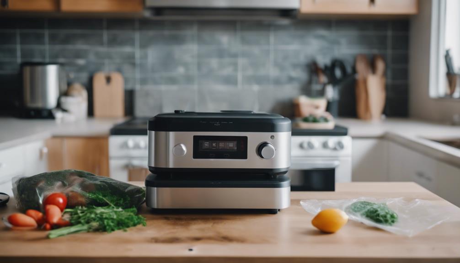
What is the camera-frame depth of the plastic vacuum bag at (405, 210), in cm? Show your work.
Opposite edges: (305, 209), (459, 219)
True size parallel to the image plane: about 39.4 cm
Size in the image = sqrt((459 - 305)^2 + (219 - 209)^2) = 154 px
Focal length: about 490 px
Depth = focal length * true size / size in the image = 490 * 39.4 / 154 = 125.4 cm
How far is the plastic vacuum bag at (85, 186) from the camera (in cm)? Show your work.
Opposite edges: (13, 193), (145, 188)
True size parallel to the image plane: about 33.7 cm
Size in the image = sqrt((145 - 13)^2 + (193 - 188)^2) = 132 px
Depth = focal length * true size / size in the image = 490 * 33.7 / 132 = 125.1 cm
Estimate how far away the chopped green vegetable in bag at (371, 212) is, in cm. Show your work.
Opposite edges: (348, 205), (397, 220)
True size parallel to the image plane: about 12.4 cm
Size in the image = sqrt((397 - 348)^2 + (220 - 205)^2) = 51 px
Depth = focal length * true size / size in the image = 490 * 12.4 / 51 = 119.1 cm
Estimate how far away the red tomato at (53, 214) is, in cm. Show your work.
Opposite edges: (53, 204), (53, 224)
True size parallel to the image plane: about 4.5 cm
Size in the image = 224 - 204 = 20 px
Depth = focal length * true size / size in the image = 490 * 4.5 / 20 = 110.2 cm
